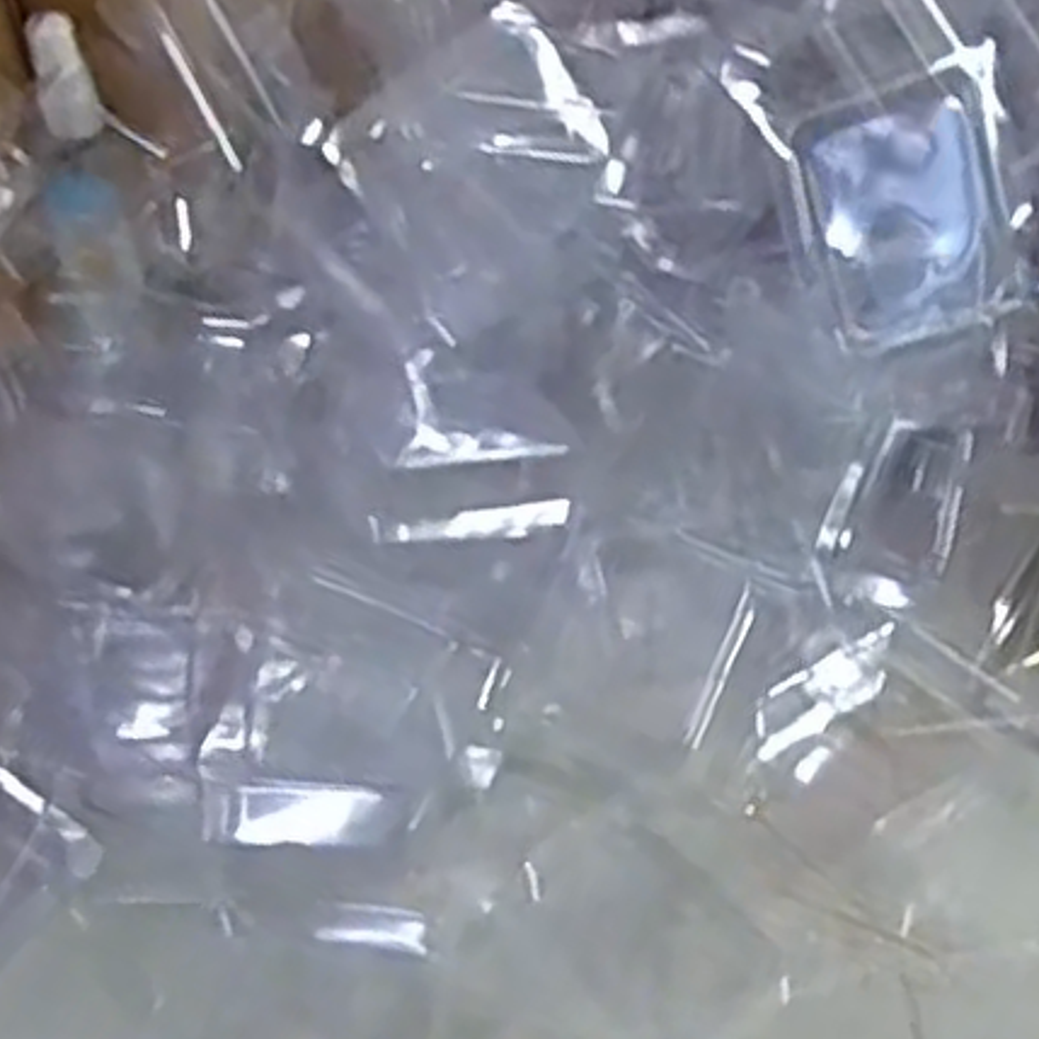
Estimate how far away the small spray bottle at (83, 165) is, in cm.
60.6
